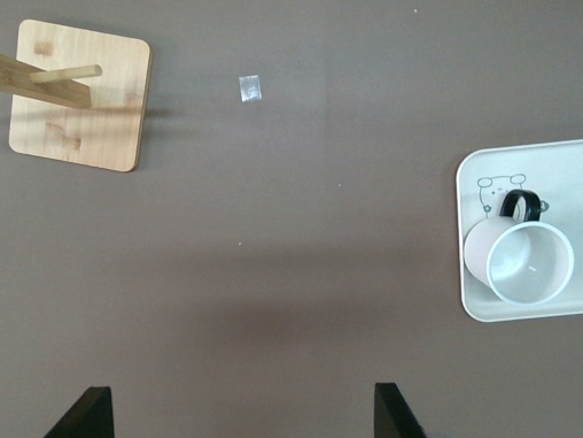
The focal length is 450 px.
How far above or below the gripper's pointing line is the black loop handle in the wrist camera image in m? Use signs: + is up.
0.049
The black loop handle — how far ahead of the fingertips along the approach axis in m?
0.319
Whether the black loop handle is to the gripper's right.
yep
